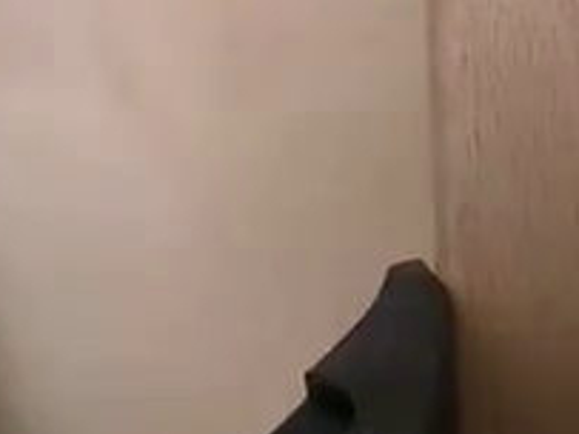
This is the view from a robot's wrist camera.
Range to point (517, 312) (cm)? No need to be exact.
Roughly 9 cm

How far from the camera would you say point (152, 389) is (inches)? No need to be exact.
Roughly 7 in

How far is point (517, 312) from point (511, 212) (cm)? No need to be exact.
Roughly 1 cm

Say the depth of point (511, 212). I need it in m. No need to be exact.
Roughly 0.09 m

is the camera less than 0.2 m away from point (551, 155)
Yes

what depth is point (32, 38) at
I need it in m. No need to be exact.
Roughly 0.16 m

